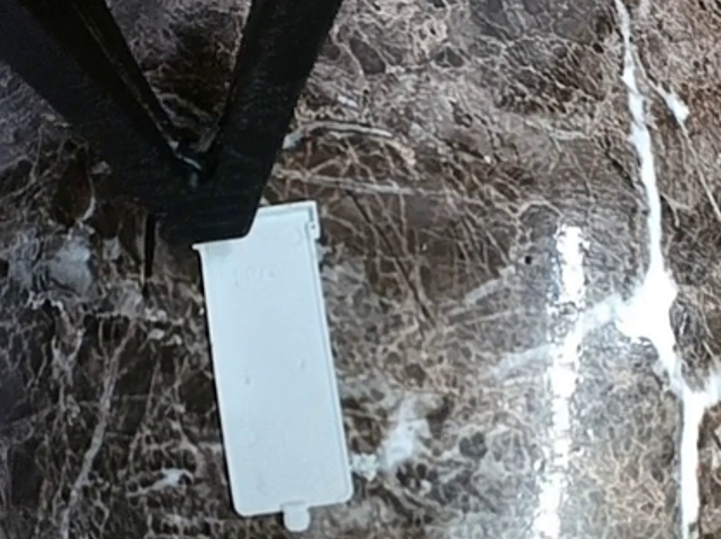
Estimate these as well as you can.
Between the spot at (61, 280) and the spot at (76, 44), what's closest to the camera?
The spot at (76, 44).
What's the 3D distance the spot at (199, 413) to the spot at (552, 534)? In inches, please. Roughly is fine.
3 inches.
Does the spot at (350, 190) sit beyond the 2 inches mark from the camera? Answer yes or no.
Yes.
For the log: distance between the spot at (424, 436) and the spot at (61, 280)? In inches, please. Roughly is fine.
3 inches.
